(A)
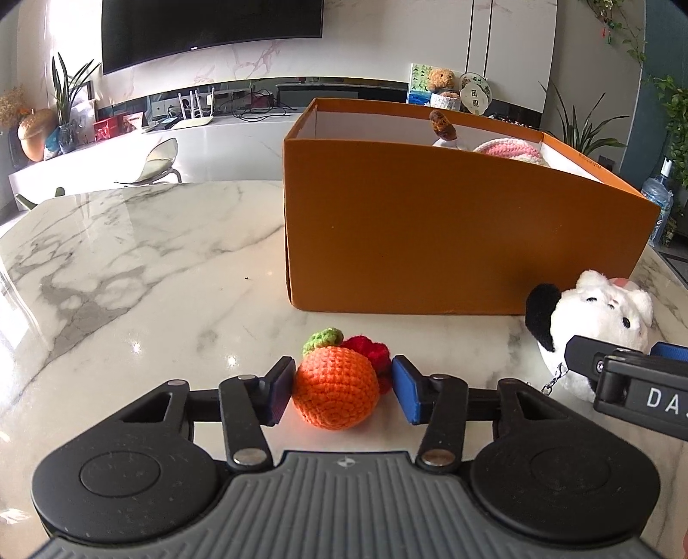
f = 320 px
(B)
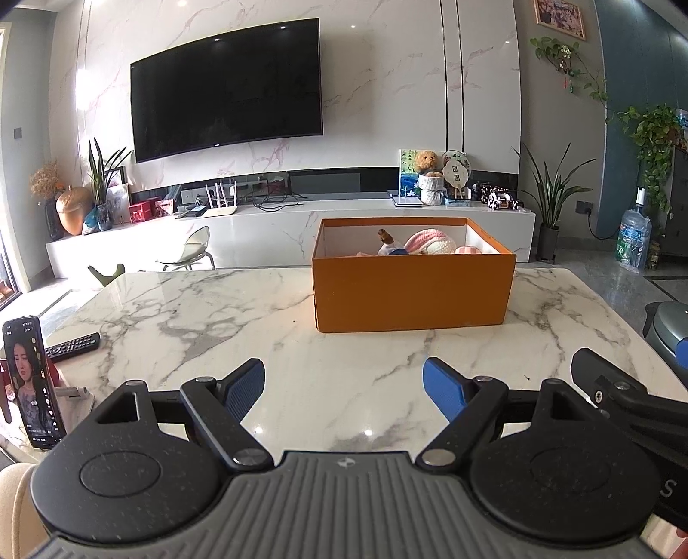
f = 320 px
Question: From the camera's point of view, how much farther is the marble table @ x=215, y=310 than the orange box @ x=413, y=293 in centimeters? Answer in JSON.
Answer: {"answer_cm": 10.0}

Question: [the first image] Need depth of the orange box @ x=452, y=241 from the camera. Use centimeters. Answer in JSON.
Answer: {"answer_cm": 18.6}

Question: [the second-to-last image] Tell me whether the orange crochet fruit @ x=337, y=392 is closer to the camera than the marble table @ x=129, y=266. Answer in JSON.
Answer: {"answer": true}

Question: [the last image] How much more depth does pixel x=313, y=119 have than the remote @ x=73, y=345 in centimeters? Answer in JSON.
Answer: {"answer_cm": 112.7}

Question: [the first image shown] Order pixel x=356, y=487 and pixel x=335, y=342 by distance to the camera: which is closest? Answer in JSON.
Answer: {"answer": "pixel x=356, y=487"}

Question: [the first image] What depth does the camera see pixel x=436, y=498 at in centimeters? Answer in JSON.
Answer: {"answer_cm": 5.0}

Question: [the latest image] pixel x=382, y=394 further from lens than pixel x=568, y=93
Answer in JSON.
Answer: {"answer": false}

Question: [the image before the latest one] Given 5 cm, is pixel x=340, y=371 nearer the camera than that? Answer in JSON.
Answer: {"answer": false}

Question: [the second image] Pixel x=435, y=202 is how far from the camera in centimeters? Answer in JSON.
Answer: {"answer_cm": 168.0}

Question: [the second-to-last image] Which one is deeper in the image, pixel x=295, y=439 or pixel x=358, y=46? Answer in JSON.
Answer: {"answer": "pixel x=358, y=46"}

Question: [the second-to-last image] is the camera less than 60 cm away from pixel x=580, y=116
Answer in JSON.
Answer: {"answer": false}

